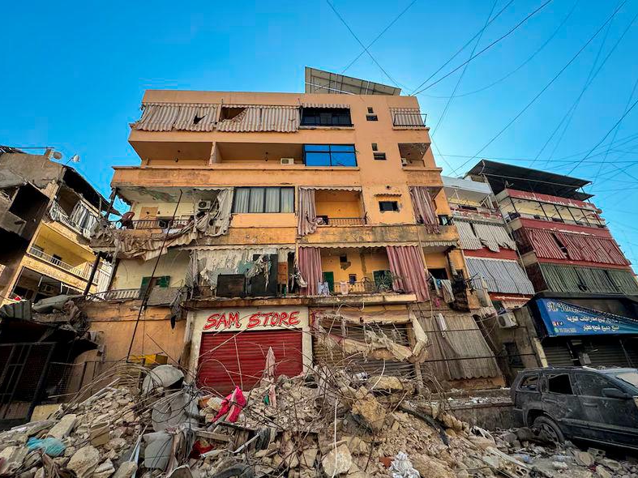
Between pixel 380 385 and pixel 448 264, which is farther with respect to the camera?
pixel 448 264

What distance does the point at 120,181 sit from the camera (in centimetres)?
1575

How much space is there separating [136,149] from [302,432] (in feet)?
63.1

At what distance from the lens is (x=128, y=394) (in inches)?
291

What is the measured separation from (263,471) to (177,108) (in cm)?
2074

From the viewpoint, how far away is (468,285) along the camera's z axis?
14561 mm

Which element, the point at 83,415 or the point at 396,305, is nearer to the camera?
the point at 83,415

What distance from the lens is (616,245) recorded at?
23255 mm

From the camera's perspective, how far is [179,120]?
17.9 metres

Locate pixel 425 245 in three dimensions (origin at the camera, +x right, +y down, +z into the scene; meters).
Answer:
(6.07, 0.38, 15.51)

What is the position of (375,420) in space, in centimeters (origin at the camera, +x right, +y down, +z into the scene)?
(107, 342, 512)

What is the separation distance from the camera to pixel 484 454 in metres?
5.33

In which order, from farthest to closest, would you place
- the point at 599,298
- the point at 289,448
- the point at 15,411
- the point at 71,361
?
1. the point at 599,298
2. the point at 71,361
3. the point at 15,411
4. the point at 289,448

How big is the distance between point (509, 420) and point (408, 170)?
13.9 meters

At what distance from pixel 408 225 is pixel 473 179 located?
541 inches

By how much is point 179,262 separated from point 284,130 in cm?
1068

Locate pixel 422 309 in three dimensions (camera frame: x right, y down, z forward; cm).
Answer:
(521, 354, 1362)

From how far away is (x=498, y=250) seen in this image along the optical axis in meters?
19.2

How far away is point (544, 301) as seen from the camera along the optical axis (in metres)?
12.8

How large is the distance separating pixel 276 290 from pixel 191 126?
12479 millimetres

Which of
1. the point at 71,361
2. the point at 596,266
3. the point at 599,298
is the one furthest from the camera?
the point at 596,266

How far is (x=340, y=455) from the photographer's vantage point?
429 centimetres

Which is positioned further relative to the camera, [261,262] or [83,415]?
[261,262]
